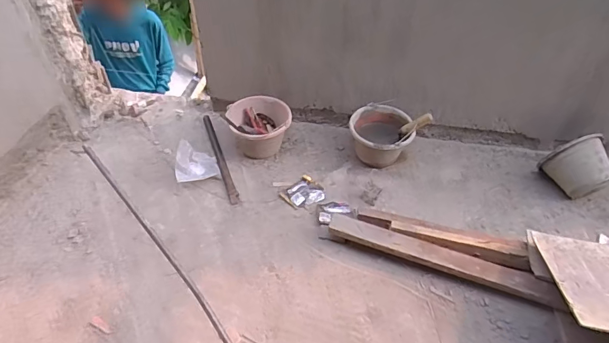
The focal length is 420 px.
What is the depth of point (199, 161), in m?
1.41
